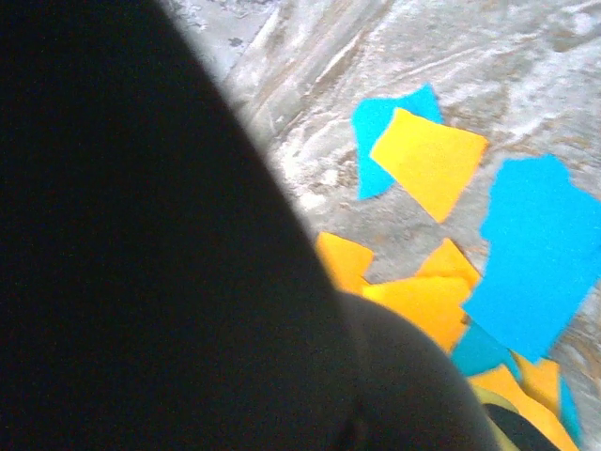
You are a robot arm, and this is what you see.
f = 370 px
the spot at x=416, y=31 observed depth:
24 cm.
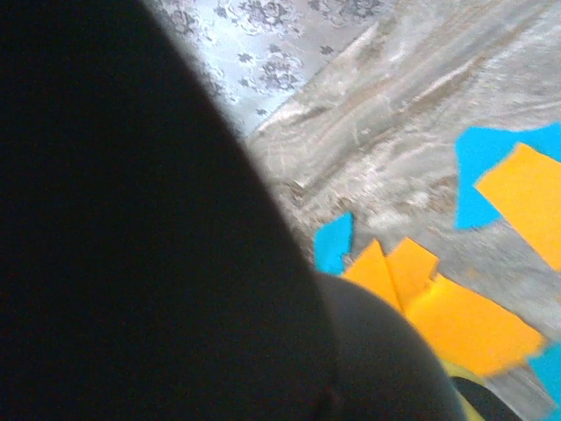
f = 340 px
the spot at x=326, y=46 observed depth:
36 cm.
